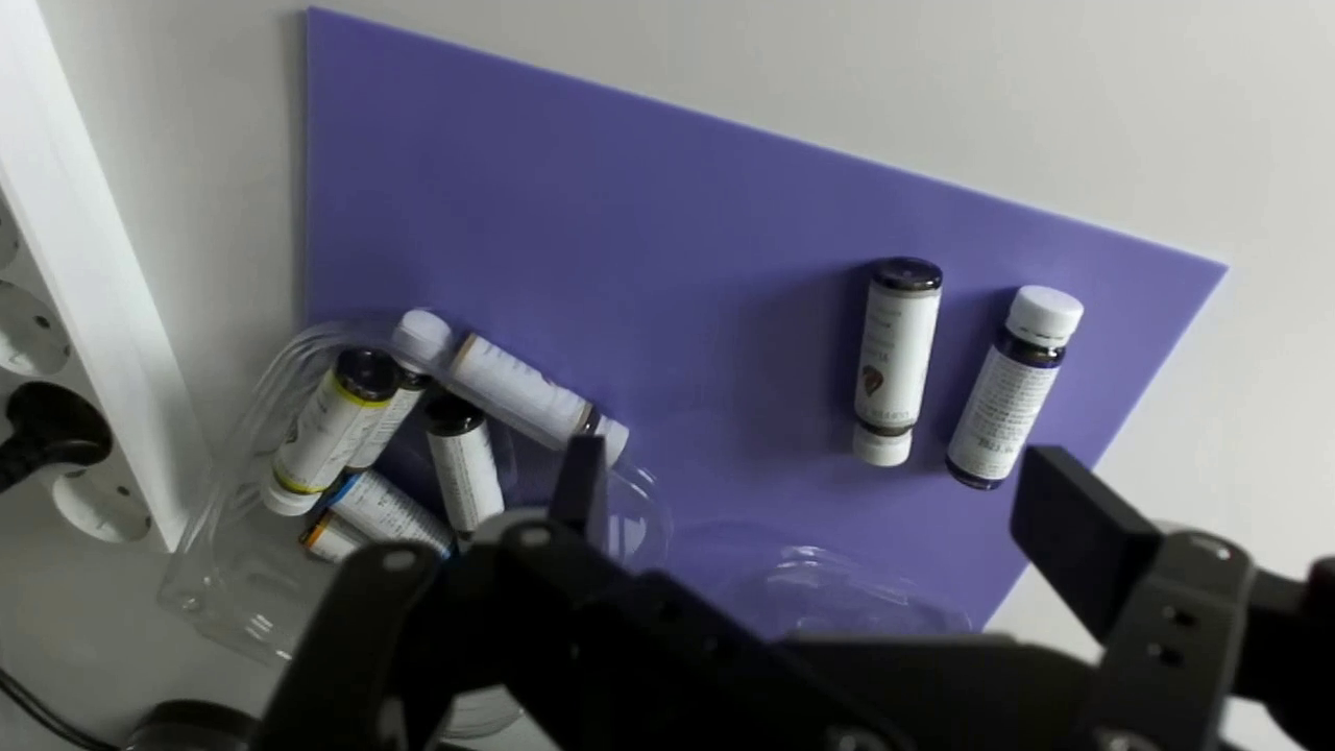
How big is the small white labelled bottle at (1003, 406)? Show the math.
Actual span ≈ 8.0 cm
Opposite edges: (970, 486), (1054, 289)
Span in pixels = √((1054 - 970)² + (486 - 289)²) = 214 px
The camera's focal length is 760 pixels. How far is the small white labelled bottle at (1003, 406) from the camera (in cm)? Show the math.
Depth = focal length · actual span / span in pixels = 760 · 8.0 / 214 = 28.4 cm
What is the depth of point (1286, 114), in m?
0.242
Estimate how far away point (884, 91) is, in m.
0.248
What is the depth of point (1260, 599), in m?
0.112
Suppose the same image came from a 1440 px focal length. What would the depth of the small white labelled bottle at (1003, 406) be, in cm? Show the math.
Depth = focal length · actual span / span in pixels = 1440 · 8.0 / 214 = 53.8 cm
